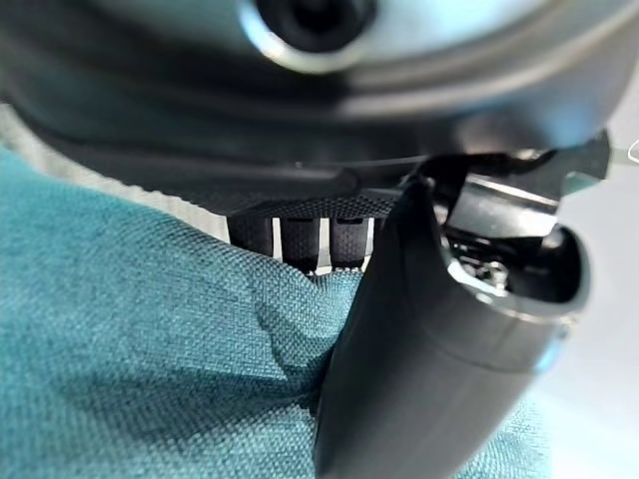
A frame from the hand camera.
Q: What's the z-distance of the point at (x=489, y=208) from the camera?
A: approximately 7.4 cm
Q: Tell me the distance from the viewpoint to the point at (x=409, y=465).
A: approximately 8.6 cm
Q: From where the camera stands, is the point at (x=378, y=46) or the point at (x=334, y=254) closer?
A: the point at (x=378, y=46)
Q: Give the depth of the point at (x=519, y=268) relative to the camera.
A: approximately 7.5 cm
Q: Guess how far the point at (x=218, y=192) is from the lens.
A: approximately 7.3 cm
